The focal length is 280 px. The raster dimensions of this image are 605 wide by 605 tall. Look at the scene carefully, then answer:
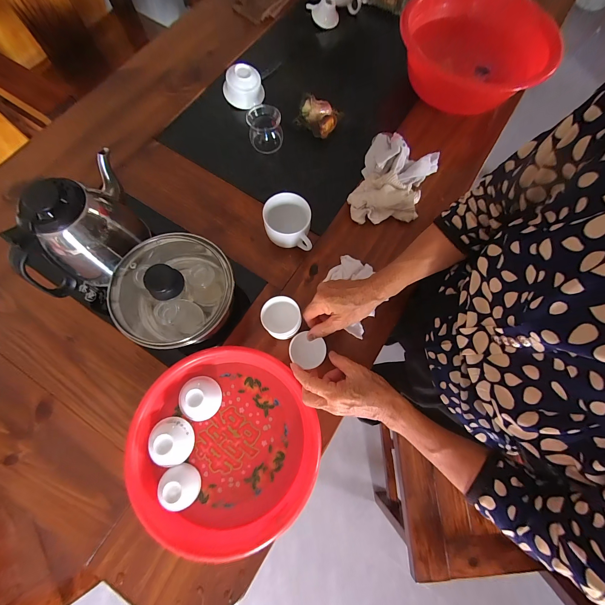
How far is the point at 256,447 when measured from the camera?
39.8 cm

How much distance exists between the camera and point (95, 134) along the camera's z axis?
1.803ft

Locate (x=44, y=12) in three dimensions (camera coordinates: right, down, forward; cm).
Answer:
(-82.6, -92.7, 88.7)

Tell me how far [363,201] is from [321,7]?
0.555 meters

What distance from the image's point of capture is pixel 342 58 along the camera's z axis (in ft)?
2.390

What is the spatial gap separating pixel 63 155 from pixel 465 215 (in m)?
0.719

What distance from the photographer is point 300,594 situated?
92.0 cm

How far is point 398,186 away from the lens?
1.618ft

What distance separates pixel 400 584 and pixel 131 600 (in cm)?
101.9

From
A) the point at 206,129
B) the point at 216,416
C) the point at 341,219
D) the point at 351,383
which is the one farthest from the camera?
the point at 206,129

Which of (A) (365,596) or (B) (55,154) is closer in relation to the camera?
(B) (55,154)

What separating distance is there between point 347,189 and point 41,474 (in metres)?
0.670

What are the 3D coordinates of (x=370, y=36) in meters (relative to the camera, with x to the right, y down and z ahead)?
(0.177, -0.690, 0.719)

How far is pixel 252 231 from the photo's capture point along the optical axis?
1.636ft

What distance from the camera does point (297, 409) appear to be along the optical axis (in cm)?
41.1

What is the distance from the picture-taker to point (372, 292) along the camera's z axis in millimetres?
357

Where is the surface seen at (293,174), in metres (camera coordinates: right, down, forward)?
(-0.017, -0.252, 0.544)

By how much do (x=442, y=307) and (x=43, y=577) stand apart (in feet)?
3.333

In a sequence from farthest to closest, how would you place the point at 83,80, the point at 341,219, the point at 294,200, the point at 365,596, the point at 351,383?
1. the point at 83,80
2. the point at 365,596
3. the point at 341,219
4. the point at 294,200
5. the point at 351,383

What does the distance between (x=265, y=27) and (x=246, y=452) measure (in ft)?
2.948

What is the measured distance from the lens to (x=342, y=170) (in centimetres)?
56.0

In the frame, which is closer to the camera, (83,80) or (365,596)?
(365,596)

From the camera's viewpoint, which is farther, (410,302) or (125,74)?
(125,74)
